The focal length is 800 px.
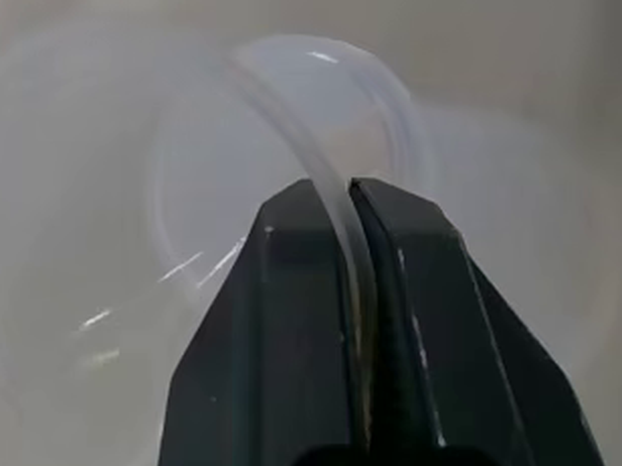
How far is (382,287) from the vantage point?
73 mm

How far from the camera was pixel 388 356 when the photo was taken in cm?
7.0

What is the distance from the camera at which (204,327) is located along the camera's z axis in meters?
0.071

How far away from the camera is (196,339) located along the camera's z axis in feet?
0.231

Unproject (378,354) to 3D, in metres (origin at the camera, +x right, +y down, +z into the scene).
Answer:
(0.006, 0.011, 0.072)

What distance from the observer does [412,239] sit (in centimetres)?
7.6

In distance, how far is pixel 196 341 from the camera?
70 millimetres

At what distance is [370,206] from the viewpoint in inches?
3.32

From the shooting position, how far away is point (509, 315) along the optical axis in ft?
0.233

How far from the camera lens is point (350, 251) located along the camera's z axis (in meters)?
0.076
